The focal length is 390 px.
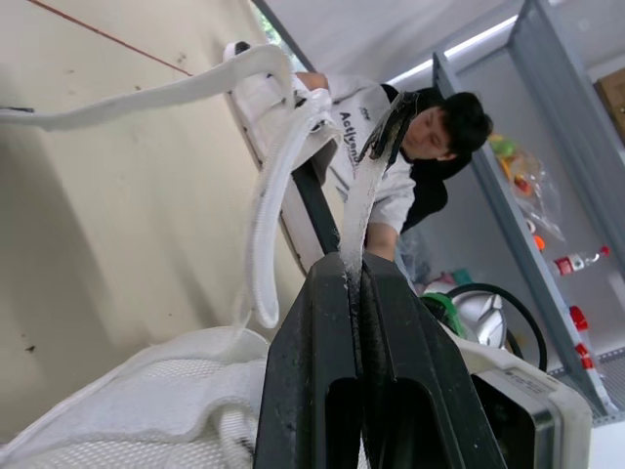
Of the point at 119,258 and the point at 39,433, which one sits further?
the point at 119,258

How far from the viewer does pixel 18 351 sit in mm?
115

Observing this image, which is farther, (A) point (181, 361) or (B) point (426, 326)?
(A) point (181, 361)

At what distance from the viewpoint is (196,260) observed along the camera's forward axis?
21.6 cm

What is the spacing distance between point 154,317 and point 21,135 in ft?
0.292

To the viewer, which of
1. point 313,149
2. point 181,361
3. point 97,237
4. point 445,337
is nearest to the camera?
point 445,337

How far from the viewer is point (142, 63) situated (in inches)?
9.60

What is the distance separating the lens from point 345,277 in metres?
0.080

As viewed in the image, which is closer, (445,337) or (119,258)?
(445,337)

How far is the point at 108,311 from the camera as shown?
15.0 cm

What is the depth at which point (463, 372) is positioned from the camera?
0.206 ft

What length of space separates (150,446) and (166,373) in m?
0.021

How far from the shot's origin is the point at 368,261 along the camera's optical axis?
8.4 cm

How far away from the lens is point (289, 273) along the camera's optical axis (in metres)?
0.316

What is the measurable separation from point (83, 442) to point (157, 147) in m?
0.180

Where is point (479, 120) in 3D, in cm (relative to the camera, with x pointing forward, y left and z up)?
(104.2, -43.9, 31.1)

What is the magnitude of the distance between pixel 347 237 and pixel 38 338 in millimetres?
108

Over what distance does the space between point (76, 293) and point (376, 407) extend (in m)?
0.126

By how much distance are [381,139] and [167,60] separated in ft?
0.841

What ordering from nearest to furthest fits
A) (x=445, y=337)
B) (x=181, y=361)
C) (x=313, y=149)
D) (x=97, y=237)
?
1. (x=445, y=337)
2. (x=181, y=361)
3. (x=97, y=237)
4. (x=313, y=149)

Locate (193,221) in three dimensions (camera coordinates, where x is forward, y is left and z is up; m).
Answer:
(0.227, 0.072, 0.008)

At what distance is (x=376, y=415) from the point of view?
6.2 centimetres

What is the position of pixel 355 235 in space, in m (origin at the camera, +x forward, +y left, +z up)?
(0.084, -0.009, 0.000)
